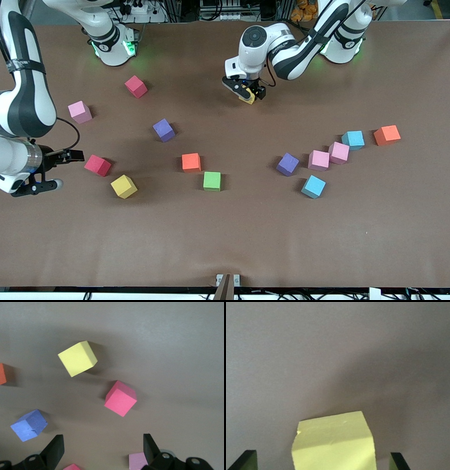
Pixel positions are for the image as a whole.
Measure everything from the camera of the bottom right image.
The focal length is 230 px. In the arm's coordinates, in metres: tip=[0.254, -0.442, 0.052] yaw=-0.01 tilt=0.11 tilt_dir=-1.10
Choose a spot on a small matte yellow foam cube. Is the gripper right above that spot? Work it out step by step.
Small matte yellow foam cube: at (336, 465)
Going straight down, the gripper lands at: (323, 462)
Error right in the image ≈ 0.010 m
Error up in the image ≈ -0.003 m
Image right, in the arm's axes = (cos(yaw), sin(yaw)) = (cos(-0.01), sin(-0.01)) = (1.000, -0.010)
Image up, in the arm's axes = (-sin(yaw), cos(yaw)) = (0.010, 1.000)
Move = error right × image right + error up × image up = 0.010 × (1.000, -0.010) + (-0.003) × (0.010, 1.000) = (0.010, -0.003) m
Goal = tip + move = (0.254, -0.442) + (0.010, -0.003) = (0.264, -0.445) m
Distance to move = √(0.010² + (-0.003)²) = 0.010 m
Lined up (within 0.02 m)? 0.010 < 0.02, so yes
